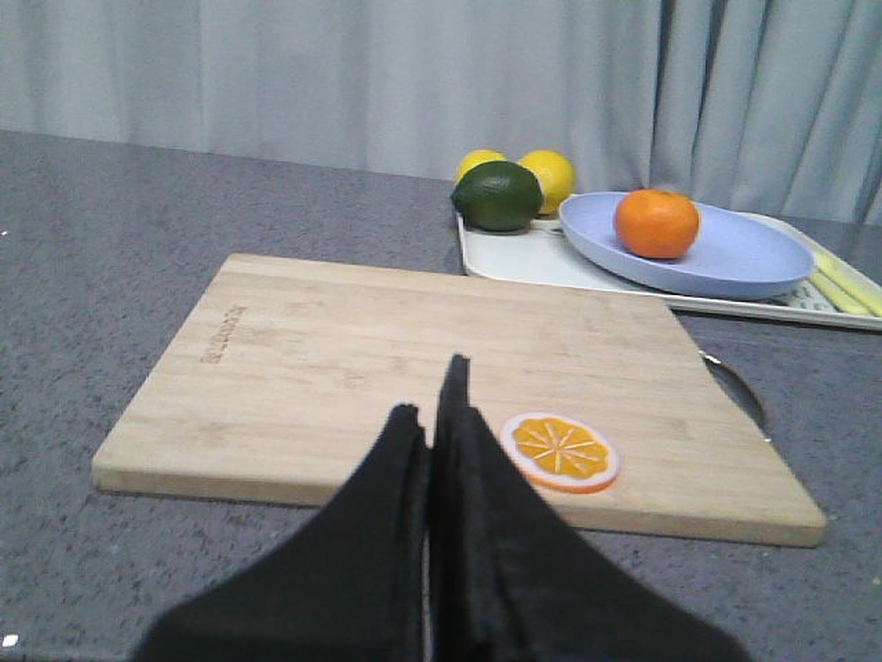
Q: Where the tray at (538,255) currently is, that's where the green fruit at (498,196) should go; what's the move in the camera's left/right, up/down and forward/back directions? (Unit: cm)
A: Right by 3.6 centimeters, down by 5.5 centimeters, back by 0.4 centimeters
Q: Across the image, toward the tray at (538,255), which way does the plate at (739,258) need to go? Left or right?
A: Left
Q: Quick one: in the image, is the plate at (739,258) right of the orange slice or left of it?
A: Right
Q: Compared to the orange slice, which way vertically is the tray at (538,255) in the image, down or up?
A: Up
Q: Compared to the plate at (739,258), is the orange slice down or up on screen?
A: Down
Q: Compared with 10 centimeters, is the green fruit at (498,196) narrower? Reply YES or NO.
A: YES
Q: The green fruit at (498,196) is where the orange slice needs to go. Does it have to move closer to the camera or farther from the camera?
A: Farther
